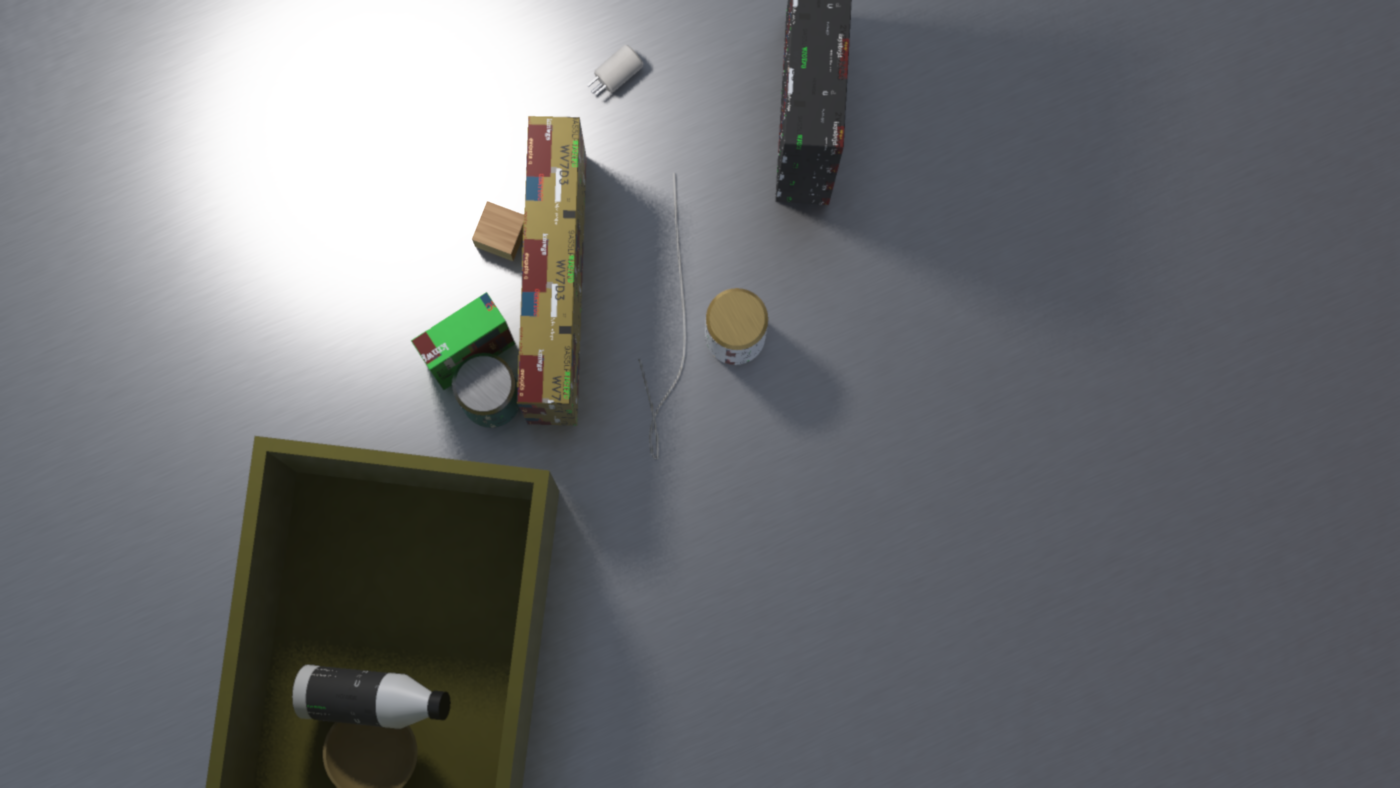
Compute the depth of the charger at (616,70) in camera coordinates.
[A] 8.0 metres
[B] 1.9 metres
[C] 4.9 metres
[D] 3.0 metres
D

What distance is the box at (552,271) from the camera at?
[A] 4.2 metres
[B] 2.8 metres
[C] 9.0 metres
[D] 6.2 metres
B

How far does the charger at (616,70) sit from the box at (552,271)? Round it.
0.3 metres

Could you estimate how far the can at (736,326) is from the camera?
[A] 0.7 metres
[B] 2.9 metres
[C] 0.4 metres
[D] 1.5 metres
B

